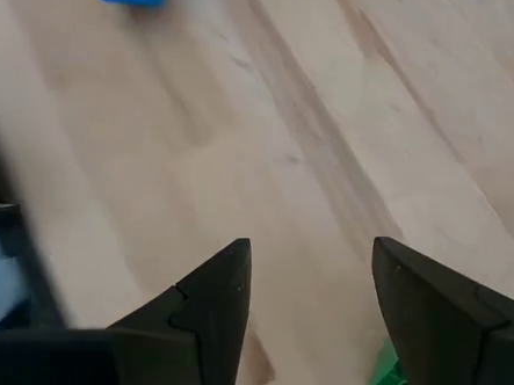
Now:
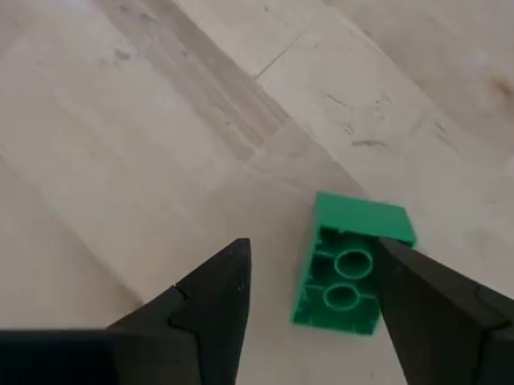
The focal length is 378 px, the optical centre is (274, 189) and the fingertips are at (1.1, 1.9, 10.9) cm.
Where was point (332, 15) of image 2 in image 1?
[458, 170]
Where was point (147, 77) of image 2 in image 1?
[307, 179]
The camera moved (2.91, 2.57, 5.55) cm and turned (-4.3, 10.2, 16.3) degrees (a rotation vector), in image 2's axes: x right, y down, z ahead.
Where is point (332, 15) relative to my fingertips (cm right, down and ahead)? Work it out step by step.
In image 1: (458, 170)
Lens distortion: small
Without the rotation = (458, 170) rotated by (4.3, -10.2, -16.3) degrees = (367, 105)
Disparity in y = 105 − 15 = 90 px
Pixels from centre = 105 − 189 = -84 px
Depth = (focal length × move down − pixels from centre × move ahead) / disparity = (378 × 2.57 − (-84) × 5.55) / 90 = (971.46 − (-466.2)) / 90 = 1437.66 / 90 = 16.0 cm
Right of the camera = (x − centre x) × depth / focal length = (332 − 274) × 16.0 / 378 = 2.5 cm
Down from the camera = (y − centre y) × depth / focal length = (15 − 189) × 16.0 / 378 = -7.4 cm
From the fingertips = (right, down, depth) − fingertips = (2.5, -7.4, 16.0) − (1.1, 1.9, 10.9) = (1.4, -9.3, 5.1) cm
Would the fingertips close on that exact spot? no
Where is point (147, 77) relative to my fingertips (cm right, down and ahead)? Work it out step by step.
In image 1: (307, 179)
Lens distortion: small
Without the rotation = (307, 179) rotated by (4.3, -10.2, -16.3) degrees = (232, 151)
Disparity in x = 232 − 147 = 85 px
Pixels from centre = 232 − 274 = -42 px
Depth = (focal length × move right − pixels from centre × move ahead) / disparity = (378 × 2.91 − (-42) × 5.55) / 85 = (1099.98 − (-233.1)) / 85 = 1333.08 / 85 = 15.7 cm
Right of the camera = (x − centre x) × depth / focal length = (147 − 274) × 15.7 / 378 = -5.3 cm
Down from the camera = (y − centre y) × depth / focal length = (77 − 189) × 15.7 / 378 = -4.7 cm
From the fingertips = (right, down, depth) − fingertips = (-5.3, -4.7, 15.7) − (1.1, 1.9, 10.9) = (-6.4, -6.6, 4.8) cm
Would the fingertips close on that exact spot? no
